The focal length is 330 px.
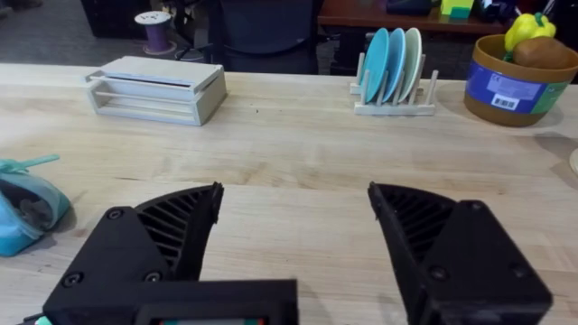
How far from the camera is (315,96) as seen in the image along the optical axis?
576 millimetres

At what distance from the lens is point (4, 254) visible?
1.071 ft

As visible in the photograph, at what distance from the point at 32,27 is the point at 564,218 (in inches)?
178.36

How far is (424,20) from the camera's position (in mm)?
1493

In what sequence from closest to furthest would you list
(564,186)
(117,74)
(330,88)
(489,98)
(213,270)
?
(213,270) < (564,186) < (489,98) < (117,74) < (330,88)

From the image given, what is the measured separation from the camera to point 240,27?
1.250m

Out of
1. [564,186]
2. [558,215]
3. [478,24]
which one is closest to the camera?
[558,215]

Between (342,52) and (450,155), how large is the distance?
133.8cm

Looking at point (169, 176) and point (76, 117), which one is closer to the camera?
point (169, 176)

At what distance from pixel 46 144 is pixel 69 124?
0.053 metres

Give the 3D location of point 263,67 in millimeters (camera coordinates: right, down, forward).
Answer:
(-119, -363, 1322)

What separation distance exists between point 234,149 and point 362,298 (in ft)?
0.852

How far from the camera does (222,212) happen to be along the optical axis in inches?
14.63

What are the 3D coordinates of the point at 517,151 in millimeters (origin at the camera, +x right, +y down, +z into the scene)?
(306, -9, 451)

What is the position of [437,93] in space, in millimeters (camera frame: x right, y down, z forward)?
(252, -113, 577)

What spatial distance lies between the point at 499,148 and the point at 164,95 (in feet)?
1.634

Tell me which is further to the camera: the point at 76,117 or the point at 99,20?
the point at 99,20

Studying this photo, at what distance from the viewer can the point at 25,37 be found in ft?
10.522

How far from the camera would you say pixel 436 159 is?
1.443 ft

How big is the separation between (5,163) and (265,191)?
25.3 centimetres

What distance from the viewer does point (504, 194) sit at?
0.388m

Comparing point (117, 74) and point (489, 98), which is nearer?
point (489, 98)

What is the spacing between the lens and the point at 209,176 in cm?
41.8
